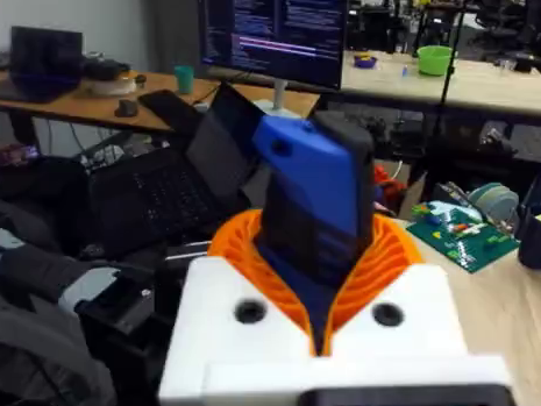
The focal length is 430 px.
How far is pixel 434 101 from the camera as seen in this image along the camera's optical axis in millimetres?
1963

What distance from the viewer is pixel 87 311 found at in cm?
38.4

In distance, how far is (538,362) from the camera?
57.4 cm

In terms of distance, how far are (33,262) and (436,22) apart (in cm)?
359.3

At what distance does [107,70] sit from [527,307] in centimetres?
165.7

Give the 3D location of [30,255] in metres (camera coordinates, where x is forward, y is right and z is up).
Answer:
(0.442, -0.236, -0.052)

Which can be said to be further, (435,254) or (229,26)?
(229,26)

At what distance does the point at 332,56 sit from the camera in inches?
52.19

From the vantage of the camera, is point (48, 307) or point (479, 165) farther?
point (479, 165)

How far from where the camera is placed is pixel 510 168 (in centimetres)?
196.3

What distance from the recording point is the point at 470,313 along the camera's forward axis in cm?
65.0

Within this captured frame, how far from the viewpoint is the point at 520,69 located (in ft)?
8.325

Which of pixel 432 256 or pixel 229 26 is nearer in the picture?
pixel 432 256

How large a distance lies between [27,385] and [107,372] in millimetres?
1472

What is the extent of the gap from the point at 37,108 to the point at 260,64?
0.810 meters

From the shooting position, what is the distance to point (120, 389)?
40.9 centimetres

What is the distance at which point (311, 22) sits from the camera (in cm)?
130.8

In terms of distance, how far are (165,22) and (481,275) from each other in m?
2.904

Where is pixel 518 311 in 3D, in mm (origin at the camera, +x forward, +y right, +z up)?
(658, 400, -175)

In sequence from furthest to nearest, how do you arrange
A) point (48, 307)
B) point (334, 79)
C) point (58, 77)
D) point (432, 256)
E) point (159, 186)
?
1. point (58, 77)
2. point (334, 79)
3. point (159, 186)
4. point (432, 256)
5. point (48, 307)

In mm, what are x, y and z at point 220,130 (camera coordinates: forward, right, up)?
(1008, -115, 169)

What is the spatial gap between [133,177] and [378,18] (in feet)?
10.112

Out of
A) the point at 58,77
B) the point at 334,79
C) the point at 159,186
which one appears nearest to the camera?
the point at 159,186
